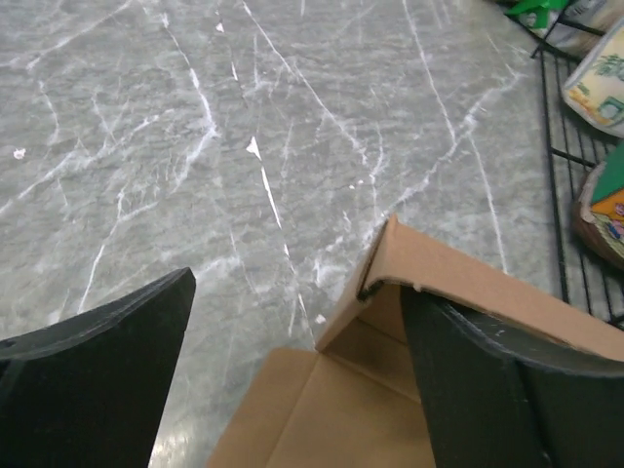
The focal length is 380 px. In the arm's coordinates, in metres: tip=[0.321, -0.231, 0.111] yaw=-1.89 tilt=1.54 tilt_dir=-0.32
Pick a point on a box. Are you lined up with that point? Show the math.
Box: at (338, 405)
Where the gripper would land if lowered straight down: (273, 365)
Offset right in the image ≈ 0.039 m
Offset up in the image ≈ -0.020 m
Image right, in the arm's axes = (cos(yaw), sin(yaw)) = (cos(-1.89), sin(-1.89)) = (-0.314, -0.949)
Image up, in the arm's axes = (-sin(yaw), cos(yaw)) = (0.949, -0.314)
Move = offset right × image right + offset up × image up = 0.039 × (-0.314, -0.949) + (-0.020) × (0.949, -0.314) = (-0.031, -0.031) m
Target = tip + move = (0.321, -0.231) + (-0.031, -0.031) = (0.290, -0.262) m
Distance to move = √((-0.031)² + (-0.031)²) = 0.044 m
Lined up (within 0.02 m)? 0.044 ≥ 0.02, so no
